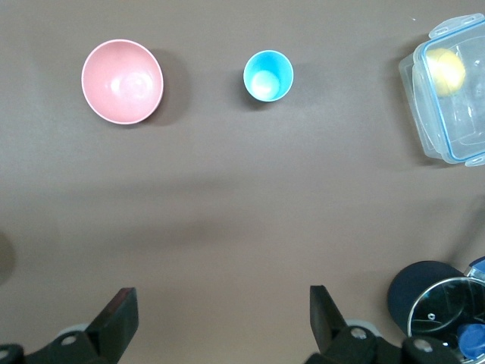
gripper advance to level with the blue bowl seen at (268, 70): 37.7 centimetres
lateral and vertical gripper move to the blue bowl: right by 5.7 centimetres and up by 21.6 centimetres
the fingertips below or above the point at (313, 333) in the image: above
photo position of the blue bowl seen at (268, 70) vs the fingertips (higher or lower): higher
